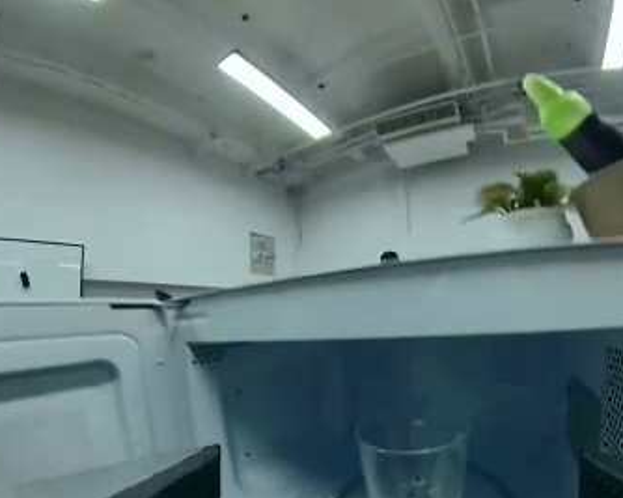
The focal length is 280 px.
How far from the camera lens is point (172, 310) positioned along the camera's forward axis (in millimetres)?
235

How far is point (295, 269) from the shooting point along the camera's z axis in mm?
4522

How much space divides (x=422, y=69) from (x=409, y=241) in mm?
1989

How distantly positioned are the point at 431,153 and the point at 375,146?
0.90 meters

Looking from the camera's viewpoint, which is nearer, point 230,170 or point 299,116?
point 299,116

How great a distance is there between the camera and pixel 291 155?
381.5cm

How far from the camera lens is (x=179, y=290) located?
3161mm

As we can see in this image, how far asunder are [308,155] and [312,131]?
3.067 ft

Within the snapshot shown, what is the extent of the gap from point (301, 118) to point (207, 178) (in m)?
1.51

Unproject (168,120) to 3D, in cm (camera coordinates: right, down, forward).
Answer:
(-158.3, -143.1, 311.2)

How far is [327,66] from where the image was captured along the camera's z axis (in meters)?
2.85

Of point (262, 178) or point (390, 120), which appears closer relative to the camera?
point (390, 120)

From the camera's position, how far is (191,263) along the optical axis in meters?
3.27

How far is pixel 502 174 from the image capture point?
2.87 m

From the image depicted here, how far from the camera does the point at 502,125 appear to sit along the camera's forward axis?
2472 mm

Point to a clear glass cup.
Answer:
[409,491]

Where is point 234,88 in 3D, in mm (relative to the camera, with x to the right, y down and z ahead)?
(-853, -1678, 2989)
